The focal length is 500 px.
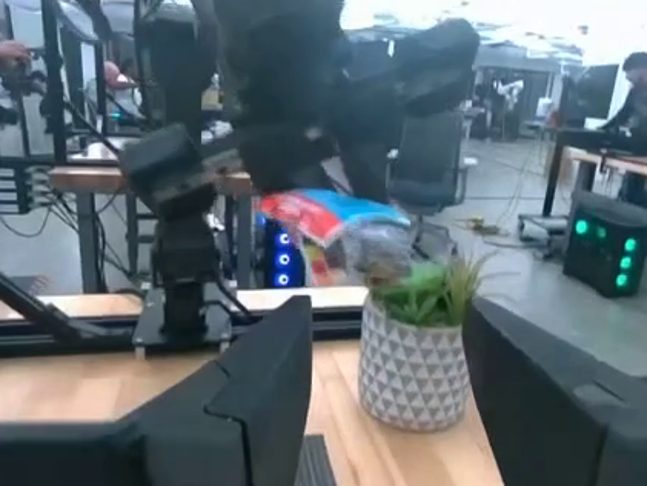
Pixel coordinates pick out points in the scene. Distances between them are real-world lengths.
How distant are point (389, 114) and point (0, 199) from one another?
6.319 ft

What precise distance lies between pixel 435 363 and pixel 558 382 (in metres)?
0.451

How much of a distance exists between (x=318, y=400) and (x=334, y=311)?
197 millimetres

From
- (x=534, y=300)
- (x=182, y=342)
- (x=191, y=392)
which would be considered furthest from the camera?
(x=534, y=300)

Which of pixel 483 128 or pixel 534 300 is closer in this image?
pixel 534 300

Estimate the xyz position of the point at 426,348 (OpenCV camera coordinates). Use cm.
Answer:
(10.4, 10.6, 49.5)

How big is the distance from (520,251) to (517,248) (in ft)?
0.269

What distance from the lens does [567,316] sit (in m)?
2.863

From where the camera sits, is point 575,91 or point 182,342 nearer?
point 182,342

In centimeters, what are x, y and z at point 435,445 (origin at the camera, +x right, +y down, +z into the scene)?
(11.7, 21.0, 50.9)

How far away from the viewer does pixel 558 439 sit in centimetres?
7.0

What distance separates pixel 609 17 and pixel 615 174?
179.7 cm

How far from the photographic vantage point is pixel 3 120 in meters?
1.777

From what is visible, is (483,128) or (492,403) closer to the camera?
(492,403)

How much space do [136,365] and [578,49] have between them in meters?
5.028

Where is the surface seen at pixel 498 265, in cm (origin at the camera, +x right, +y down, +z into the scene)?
(129.5, 16.4, 359.7)

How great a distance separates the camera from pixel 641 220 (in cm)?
310.1

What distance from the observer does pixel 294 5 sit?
0.251 m

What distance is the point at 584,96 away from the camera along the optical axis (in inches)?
137.10

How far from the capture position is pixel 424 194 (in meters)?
3.637

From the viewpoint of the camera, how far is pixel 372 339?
52.9 cm

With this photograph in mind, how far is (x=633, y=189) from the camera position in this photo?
337.2cm

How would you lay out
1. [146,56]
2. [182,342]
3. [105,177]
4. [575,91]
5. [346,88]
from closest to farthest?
[346,88] < [146,56] < [182,342] < [105,177] < [575,91]
